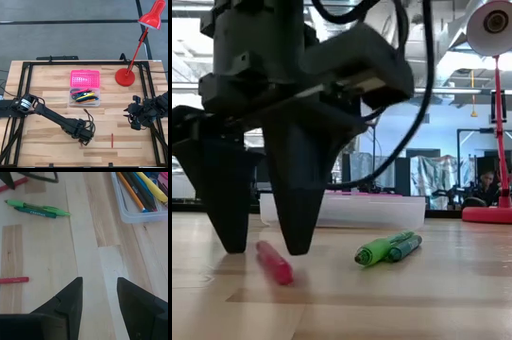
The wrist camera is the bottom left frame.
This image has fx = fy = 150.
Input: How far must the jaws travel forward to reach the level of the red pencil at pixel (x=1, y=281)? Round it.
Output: The red pencil at pixel (x=1, y=281) is 13 centimetres ahead.
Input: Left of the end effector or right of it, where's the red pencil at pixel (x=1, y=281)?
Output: Left, that's it.
